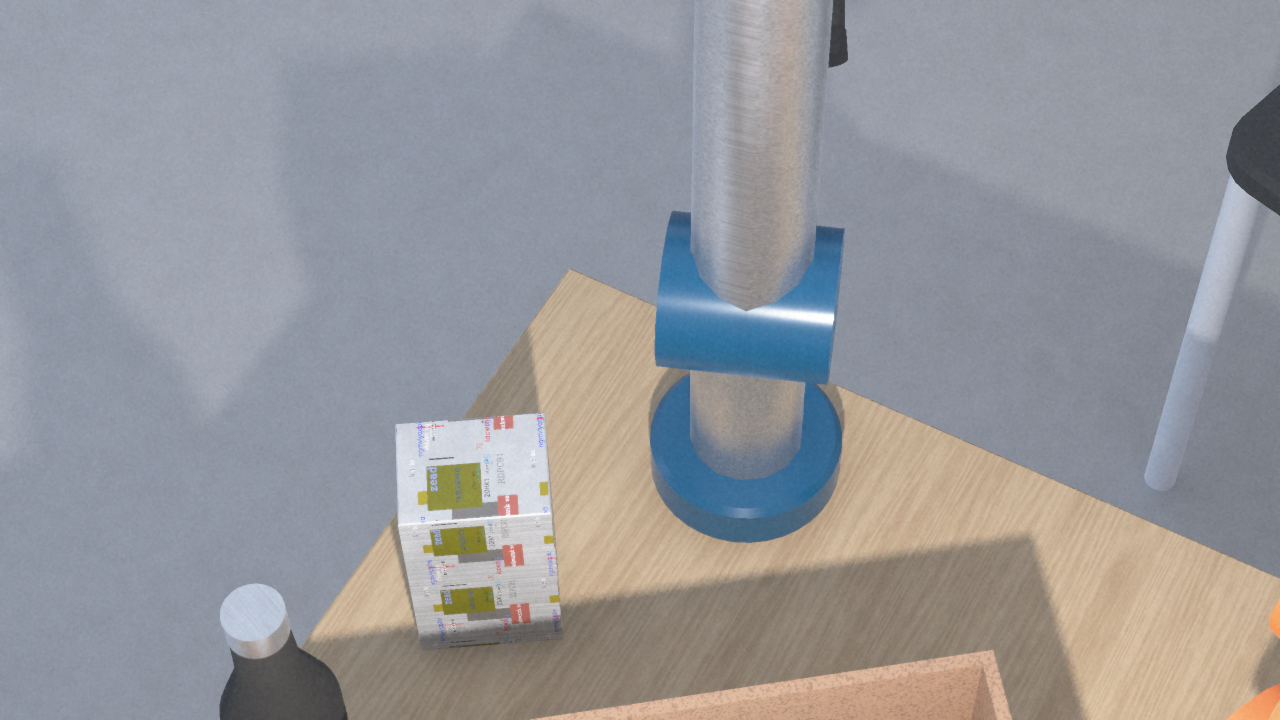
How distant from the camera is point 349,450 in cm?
222.6

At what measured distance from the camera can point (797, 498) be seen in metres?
1.374

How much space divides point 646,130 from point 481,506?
122.5 centimetres

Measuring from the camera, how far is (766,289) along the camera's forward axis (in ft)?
4.066

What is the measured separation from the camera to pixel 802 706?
1.166 m

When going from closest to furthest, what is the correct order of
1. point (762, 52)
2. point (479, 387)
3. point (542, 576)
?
point (762, 52) → point (542, 576) → point (479, 387)

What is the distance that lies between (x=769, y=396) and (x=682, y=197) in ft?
3.575

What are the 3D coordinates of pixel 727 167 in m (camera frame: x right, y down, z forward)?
(0.042, -0.093, 1.176)

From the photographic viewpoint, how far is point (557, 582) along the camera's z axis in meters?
1.310

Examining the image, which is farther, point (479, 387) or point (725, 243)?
point (479, 387)

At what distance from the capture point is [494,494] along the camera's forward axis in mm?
1259

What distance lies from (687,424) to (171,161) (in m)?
1.160

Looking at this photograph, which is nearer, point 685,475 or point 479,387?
point 685,475

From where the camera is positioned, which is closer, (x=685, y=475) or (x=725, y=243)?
(x=725, y=243)

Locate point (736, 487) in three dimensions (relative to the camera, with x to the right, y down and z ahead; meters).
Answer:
(0.055, 0.072, 1.378)

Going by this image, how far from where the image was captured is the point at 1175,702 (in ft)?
4.379

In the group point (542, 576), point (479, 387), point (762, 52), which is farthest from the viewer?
point (479, 387)

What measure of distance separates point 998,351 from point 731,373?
3.388 feet

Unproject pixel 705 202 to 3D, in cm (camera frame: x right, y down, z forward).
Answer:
(3.2, -7.8, 120.8)

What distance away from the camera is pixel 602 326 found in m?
1.486

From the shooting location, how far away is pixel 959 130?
7.975 ft

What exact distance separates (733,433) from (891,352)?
3.127ft

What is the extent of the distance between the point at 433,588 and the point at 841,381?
100.6 centimetres
